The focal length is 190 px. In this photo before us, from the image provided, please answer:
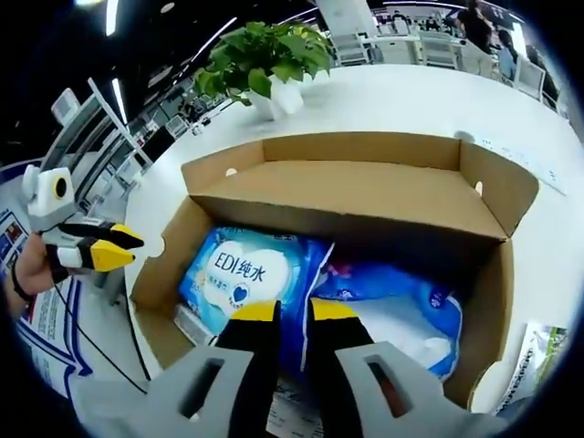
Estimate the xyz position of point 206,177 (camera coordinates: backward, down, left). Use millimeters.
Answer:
(-225, -49, 110)

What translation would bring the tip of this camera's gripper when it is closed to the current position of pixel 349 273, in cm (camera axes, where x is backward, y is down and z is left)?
(0.3, -1.6, -2.8)

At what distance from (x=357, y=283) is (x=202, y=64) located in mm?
6690

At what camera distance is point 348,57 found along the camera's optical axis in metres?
2.11

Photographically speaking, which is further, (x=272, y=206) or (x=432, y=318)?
(x=272, y=206)

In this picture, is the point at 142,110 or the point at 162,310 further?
the point at 142,110

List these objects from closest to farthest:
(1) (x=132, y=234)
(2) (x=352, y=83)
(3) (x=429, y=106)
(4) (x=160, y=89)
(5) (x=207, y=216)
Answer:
(1) (x=132, y=234), (5) (x=207, y=216), (3) (x=429, y=106), (2) (x=352, y=83), (4) (x=160, y=89)

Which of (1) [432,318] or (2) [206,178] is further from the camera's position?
(2) [206,178]

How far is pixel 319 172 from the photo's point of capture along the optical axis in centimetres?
19.9

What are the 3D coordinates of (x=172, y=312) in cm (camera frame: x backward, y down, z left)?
(-17.9, 11.8, 14.6)

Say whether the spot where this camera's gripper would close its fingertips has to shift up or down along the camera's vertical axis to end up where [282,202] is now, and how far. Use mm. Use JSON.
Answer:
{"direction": "up", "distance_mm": 65}

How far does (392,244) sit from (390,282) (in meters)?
0.03

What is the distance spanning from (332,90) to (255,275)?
0.57 meters

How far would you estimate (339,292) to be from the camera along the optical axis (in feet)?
0.39

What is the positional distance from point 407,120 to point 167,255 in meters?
0.42

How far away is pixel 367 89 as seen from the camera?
0.42m

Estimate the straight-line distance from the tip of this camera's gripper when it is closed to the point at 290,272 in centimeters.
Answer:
2.3

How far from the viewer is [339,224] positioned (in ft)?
0.38

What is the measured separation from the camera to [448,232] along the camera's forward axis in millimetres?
74

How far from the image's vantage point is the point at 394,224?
3.57 inches

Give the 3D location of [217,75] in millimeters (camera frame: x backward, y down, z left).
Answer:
(-348, -340, 182)

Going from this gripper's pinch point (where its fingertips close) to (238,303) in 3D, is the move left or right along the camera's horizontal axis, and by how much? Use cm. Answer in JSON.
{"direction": "left", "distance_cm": 5.7}

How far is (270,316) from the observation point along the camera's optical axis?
0.08 meters

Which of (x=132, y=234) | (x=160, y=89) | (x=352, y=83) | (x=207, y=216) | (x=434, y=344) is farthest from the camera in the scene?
(x=160, y=89)

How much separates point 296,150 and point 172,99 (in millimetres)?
6289

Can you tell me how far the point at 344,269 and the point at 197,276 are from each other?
0.542 ft

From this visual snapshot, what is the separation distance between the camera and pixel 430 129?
239mm
